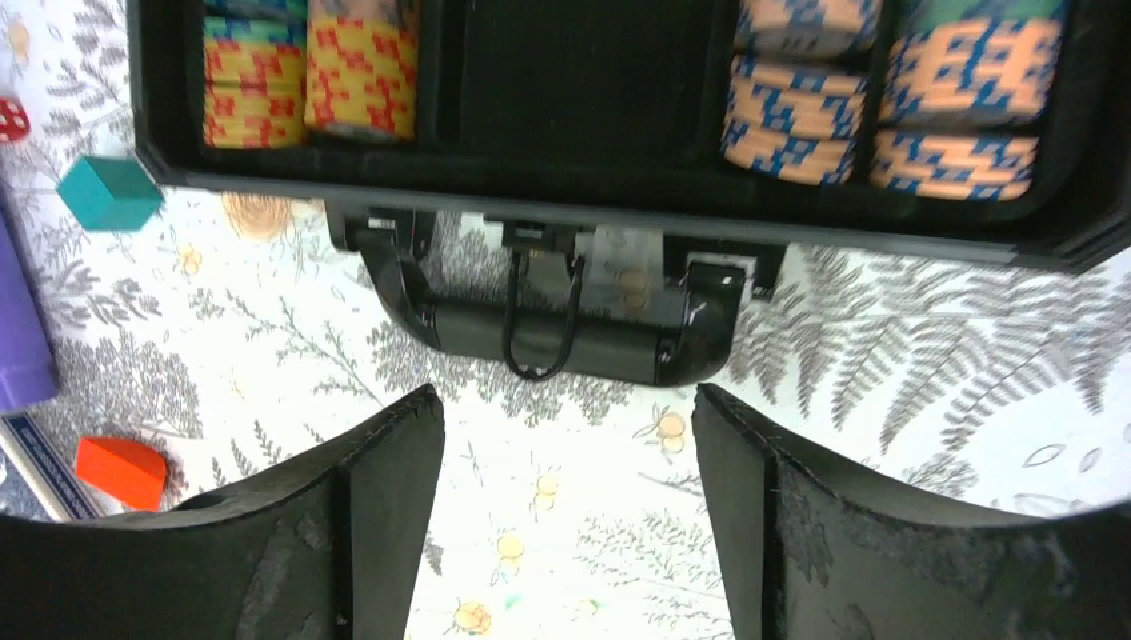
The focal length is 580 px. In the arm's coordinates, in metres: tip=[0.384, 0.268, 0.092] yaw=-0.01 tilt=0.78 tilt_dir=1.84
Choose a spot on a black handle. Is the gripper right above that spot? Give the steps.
Black handle: at (642, 354)
Where the gripper would land: (615, 355)
Error right in the picture ≈ 0.009 m
Error up in the picture ≈ 0.001 m
Picture right, in the arm's axes = (cos(yaw), sin(yaw)) = (cos(-0.01), sin(-0.01)) = (1.000, -0.010)
Picture up, in the arm's axes = (-sin(yaw), cos(yaw)) = (0.010, 1.000)
Move = error right · picture right + error up · picture up = 0.009 · (1.000, -0.010) + 0.001 · (0.010, 1.000) = (0.009, 0.001) m
New position = tip + move = (0.384, 0.268) + (0.009, 0.001) = (0.393, 0.269) m
Distance to move = √(0.009² + 0.001²) = 0.009 m
Lined up (within 0.02 m)? 0.009 < 0.02, so yes
